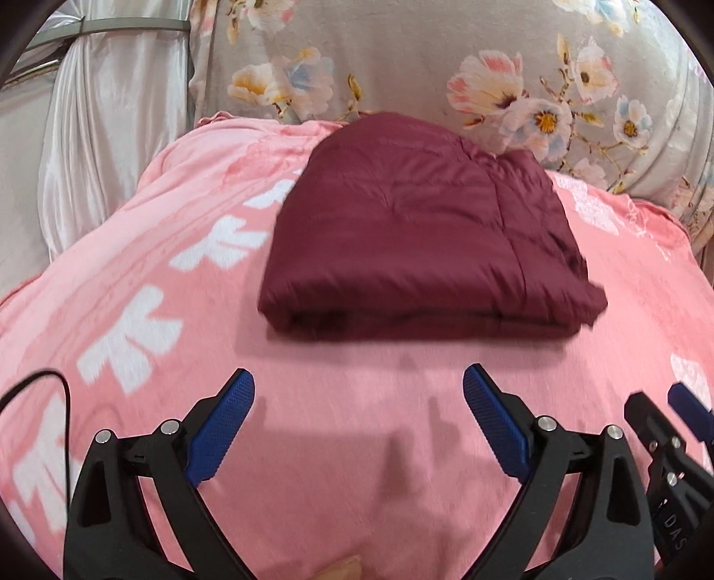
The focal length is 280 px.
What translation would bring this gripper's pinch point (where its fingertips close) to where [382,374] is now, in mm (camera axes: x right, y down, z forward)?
(17, 19, 36)

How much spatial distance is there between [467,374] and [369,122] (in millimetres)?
278

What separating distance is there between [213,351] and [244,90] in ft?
2.30

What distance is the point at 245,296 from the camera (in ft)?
0.71

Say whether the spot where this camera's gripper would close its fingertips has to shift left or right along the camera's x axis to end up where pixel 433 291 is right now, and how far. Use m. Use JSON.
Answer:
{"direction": "right", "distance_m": 0.040}

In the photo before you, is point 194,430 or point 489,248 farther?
point 489,248

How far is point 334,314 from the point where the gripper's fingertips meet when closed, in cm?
4.3

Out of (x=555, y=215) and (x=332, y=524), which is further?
(x=555, y=215)

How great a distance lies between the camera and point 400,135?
9.72 inches

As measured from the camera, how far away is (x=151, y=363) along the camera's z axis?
0.15 meters

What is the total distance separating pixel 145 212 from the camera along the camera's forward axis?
359mm

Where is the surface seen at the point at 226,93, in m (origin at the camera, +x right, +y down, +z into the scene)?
(-0.352, -0.528, 0.537)

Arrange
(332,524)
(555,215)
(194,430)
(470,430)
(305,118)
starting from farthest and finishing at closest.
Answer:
(305,118) > (555,215) > (470,430) > (332,524) > (194,430)

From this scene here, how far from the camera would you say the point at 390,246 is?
0.15m

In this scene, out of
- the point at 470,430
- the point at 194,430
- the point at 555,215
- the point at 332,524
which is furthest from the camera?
the point at 555,215

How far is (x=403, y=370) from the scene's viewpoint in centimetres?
16.8

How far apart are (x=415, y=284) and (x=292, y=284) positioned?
6.6 cm

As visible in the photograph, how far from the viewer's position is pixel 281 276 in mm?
152

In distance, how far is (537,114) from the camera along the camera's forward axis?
443 mm

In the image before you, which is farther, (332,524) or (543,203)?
(543,203)

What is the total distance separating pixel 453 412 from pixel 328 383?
0.256 feet

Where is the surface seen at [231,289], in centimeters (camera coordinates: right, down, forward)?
(-10.8, 0.0, 22.1)

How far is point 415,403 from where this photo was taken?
0.493ft

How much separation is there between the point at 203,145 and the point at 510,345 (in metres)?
0.62

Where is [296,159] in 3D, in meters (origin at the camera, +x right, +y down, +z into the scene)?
(-0.121, -0.263, 0.508)

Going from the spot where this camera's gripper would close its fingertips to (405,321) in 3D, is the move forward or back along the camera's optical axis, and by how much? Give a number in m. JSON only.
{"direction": "forward", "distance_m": 0.039}

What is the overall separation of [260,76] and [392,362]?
731 mm
